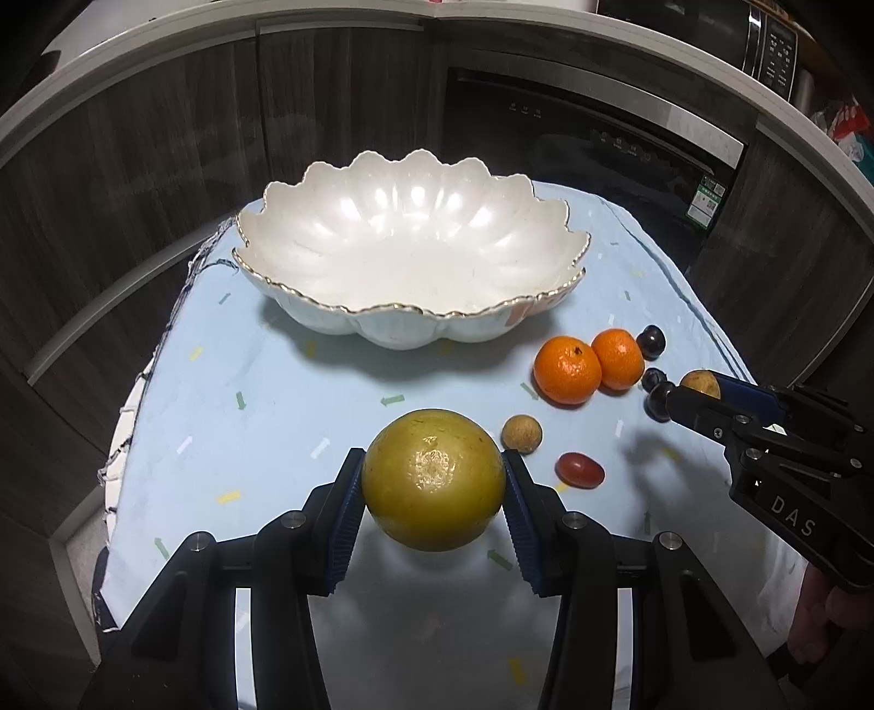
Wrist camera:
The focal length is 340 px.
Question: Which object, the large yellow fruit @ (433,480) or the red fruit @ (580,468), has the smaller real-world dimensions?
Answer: The red fruit

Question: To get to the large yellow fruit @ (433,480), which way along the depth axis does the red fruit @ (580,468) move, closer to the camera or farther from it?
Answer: Closer

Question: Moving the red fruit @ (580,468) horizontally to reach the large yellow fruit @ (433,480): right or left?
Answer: Left

